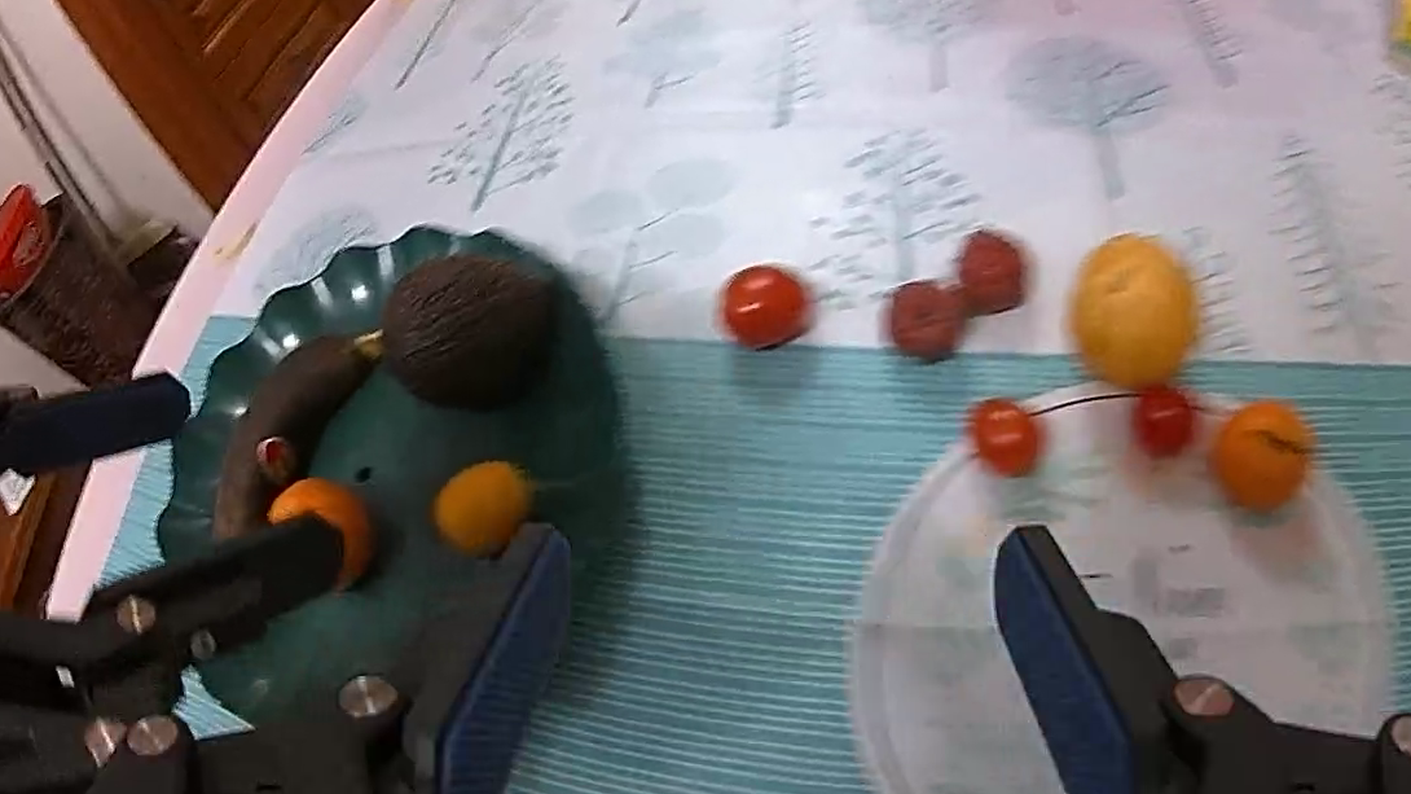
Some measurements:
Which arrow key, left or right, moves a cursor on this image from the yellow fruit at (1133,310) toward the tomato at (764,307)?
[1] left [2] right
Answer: [1]
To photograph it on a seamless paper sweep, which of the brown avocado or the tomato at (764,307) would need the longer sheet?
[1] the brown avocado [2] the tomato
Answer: [1]
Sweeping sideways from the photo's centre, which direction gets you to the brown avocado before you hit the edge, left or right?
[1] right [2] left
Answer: [2]
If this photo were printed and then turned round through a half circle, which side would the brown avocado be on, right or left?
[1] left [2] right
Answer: [2]
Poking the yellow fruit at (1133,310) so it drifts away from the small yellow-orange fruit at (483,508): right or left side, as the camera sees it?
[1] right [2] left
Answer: [2]
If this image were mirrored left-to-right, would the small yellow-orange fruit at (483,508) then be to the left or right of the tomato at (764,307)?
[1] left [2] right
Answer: [2]
